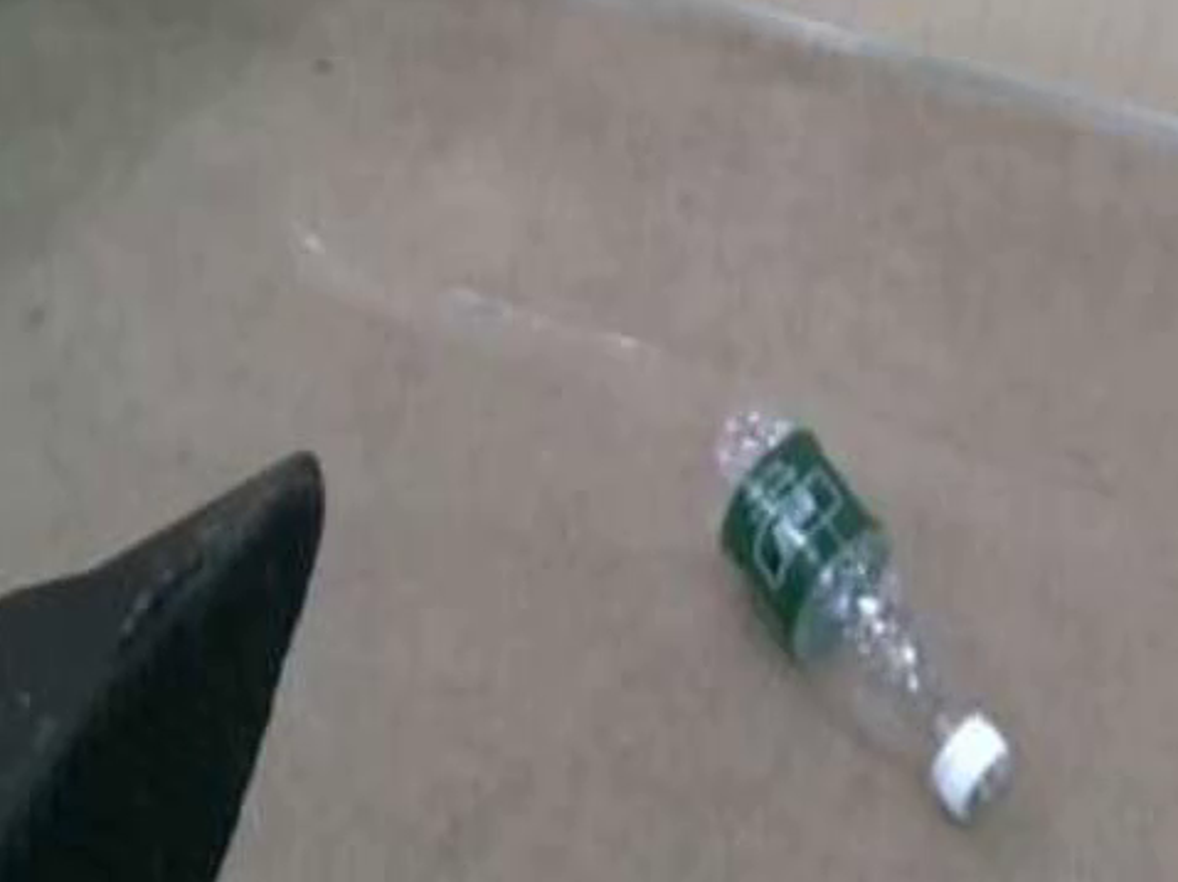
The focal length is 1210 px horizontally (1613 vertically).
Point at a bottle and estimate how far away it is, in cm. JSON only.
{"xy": [809, 548], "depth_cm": 51.0}
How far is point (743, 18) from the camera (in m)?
1.066
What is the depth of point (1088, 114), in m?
1.036
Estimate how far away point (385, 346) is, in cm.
66.2
